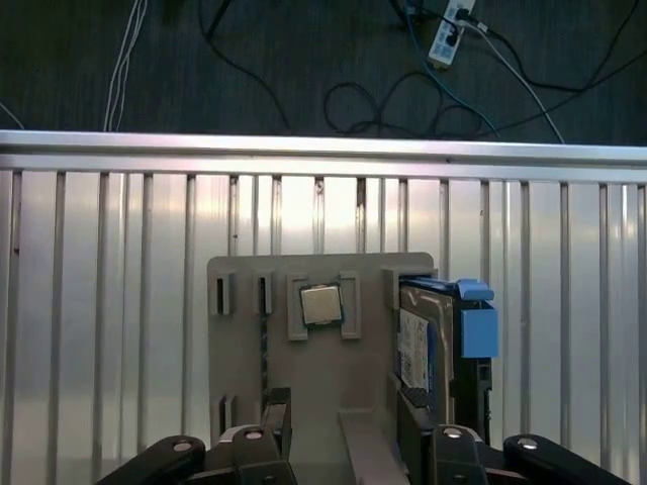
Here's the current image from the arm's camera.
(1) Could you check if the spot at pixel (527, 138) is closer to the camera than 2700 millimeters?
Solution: Yep
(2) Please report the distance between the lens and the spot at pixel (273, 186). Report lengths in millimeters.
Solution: 380 millimeters
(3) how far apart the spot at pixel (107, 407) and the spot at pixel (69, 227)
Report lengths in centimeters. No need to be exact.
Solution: 17 centimeters
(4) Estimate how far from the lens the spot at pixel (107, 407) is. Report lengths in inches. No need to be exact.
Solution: 14 inches
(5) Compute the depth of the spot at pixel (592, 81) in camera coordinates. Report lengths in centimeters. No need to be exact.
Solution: 128 centimeters
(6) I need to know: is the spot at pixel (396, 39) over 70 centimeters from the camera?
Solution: Yep
